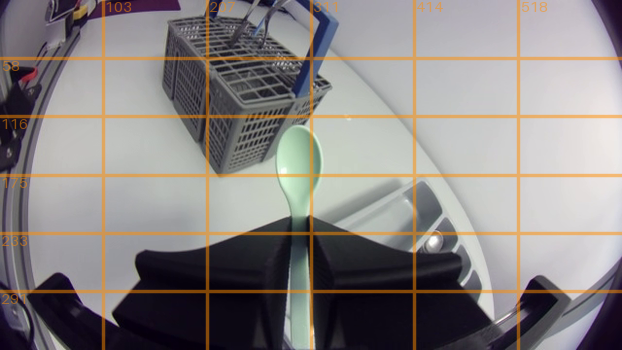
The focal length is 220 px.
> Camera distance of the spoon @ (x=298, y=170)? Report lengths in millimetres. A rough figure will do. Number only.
105
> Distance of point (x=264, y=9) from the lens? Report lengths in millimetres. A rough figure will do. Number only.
855
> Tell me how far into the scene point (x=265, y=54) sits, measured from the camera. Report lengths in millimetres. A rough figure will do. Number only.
256
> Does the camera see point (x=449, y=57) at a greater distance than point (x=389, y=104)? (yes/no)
no
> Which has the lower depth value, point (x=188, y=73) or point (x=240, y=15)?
point (x=188, y=73)
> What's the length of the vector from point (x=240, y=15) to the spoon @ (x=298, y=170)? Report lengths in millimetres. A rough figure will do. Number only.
832
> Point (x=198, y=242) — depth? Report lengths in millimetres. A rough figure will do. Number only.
204
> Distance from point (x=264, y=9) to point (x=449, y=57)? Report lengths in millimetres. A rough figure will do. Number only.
829
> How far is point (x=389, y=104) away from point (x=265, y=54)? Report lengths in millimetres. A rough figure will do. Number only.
555
